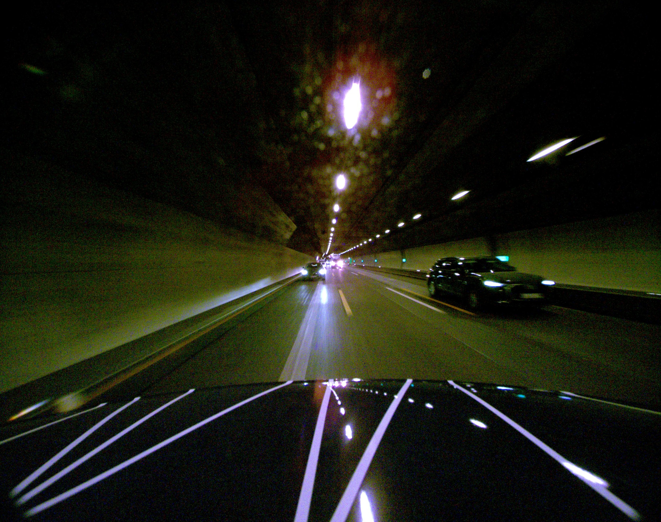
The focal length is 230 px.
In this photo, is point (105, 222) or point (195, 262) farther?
point (195, 262)

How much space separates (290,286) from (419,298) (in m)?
8.97

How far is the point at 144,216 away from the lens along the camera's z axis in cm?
514

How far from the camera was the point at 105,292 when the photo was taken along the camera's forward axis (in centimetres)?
428

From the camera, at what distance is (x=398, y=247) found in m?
37.3

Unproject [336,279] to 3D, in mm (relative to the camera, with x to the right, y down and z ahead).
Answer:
(413, 1390, 20097)

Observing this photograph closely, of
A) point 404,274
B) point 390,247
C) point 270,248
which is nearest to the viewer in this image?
point 270,248

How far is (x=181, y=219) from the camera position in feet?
20.9

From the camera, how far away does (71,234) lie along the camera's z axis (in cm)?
378

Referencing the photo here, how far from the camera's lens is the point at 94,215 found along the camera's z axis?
161 inches

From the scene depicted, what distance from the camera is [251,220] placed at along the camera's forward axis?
440 inches

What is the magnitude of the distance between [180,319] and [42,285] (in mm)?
2900

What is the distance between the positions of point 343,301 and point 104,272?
23.1 feet

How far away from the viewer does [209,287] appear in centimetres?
781

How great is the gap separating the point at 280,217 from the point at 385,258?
34954 mm

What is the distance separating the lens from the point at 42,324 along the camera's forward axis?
3.30 m

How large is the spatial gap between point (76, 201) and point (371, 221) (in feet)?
67.4

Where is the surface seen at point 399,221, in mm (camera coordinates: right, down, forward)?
(6251, -3894, 21396)

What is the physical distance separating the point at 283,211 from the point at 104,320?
11453 millimetres

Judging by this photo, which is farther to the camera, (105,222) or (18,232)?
(105,222)

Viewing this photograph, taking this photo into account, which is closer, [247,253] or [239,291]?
[239,291]

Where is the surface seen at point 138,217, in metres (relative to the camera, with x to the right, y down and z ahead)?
(-4.18, -0.99, 5.01)

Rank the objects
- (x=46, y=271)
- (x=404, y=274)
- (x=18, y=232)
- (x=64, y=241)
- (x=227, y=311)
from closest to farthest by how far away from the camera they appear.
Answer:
(x=18, y=232), (x=46, y=271), (x=64, y=241), (x=227, y=311), (x=404, y=274)
